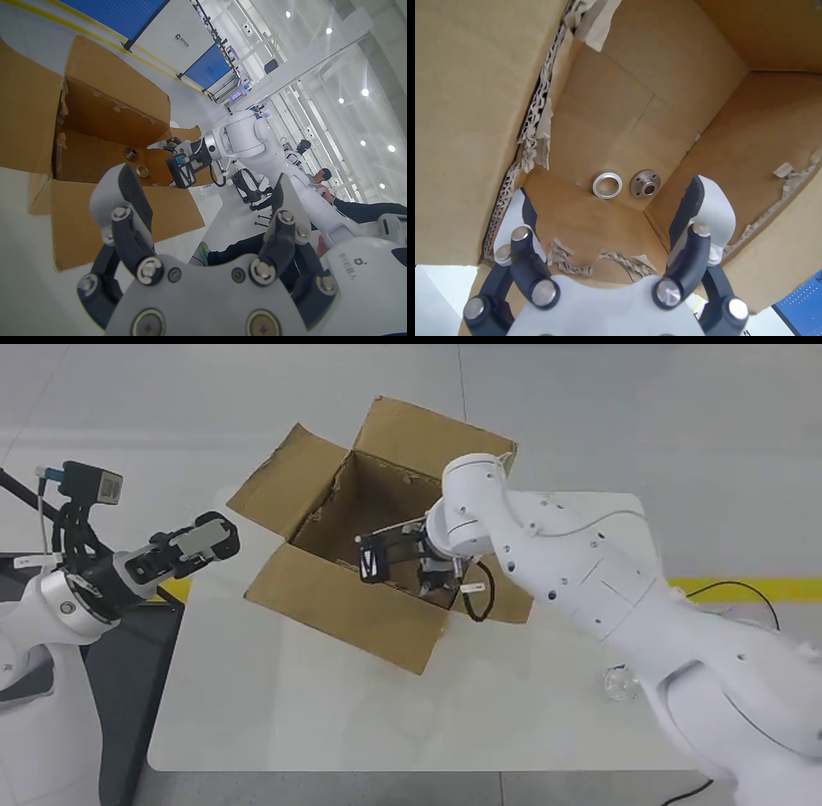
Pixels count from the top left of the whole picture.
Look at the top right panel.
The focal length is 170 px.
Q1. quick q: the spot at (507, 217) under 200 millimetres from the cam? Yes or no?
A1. Yes.

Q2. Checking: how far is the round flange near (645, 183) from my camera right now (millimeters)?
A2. 283 millimetres.

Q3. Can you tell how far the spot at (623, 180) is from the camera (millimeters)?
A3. 285 millimetres.

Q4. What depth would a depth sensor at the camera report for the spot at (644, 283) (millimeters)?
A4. 55 millimetres.

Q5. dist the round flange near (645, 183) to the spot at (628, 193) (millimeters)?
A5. 37 millimetres.

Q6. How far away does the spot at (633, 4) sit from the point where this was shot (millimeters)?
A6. 184 millimetres.

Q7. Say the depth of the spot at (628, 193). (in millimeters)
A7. 298 millimetres.

